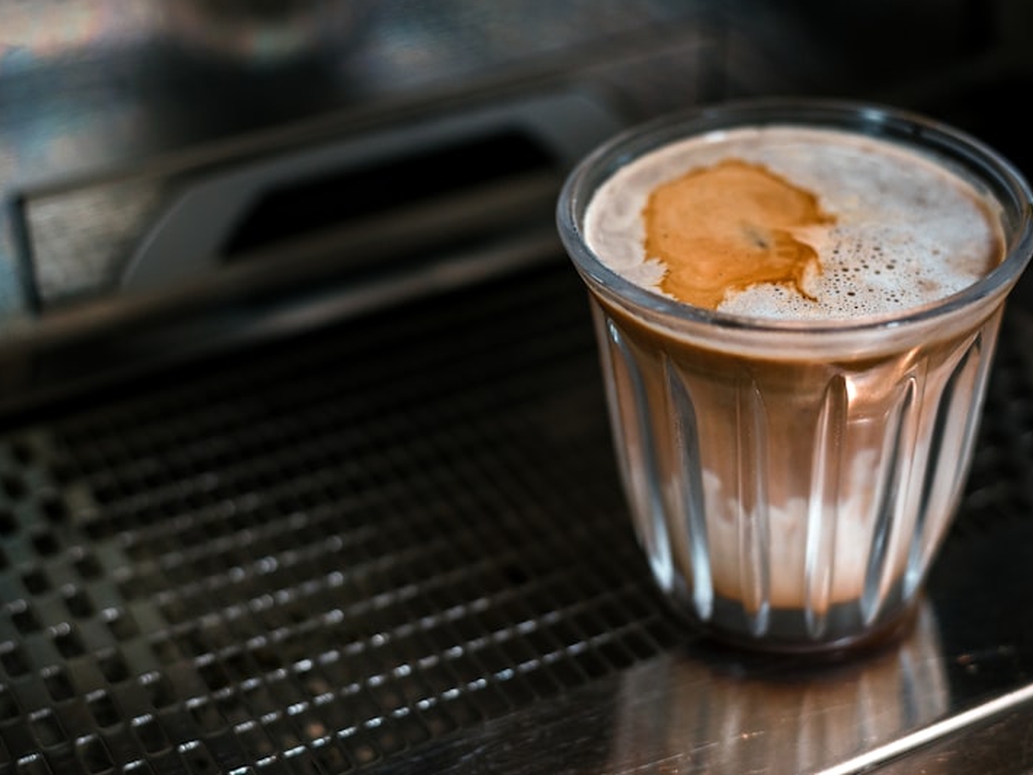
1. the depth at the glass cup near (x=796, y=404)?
42.8 cm
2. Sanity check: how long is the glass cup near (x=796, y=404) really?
9.4 cm
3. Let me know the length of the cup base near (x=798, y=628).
4.1 cm
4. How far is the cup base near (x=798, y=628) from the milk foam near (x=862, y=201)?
7.6 cm
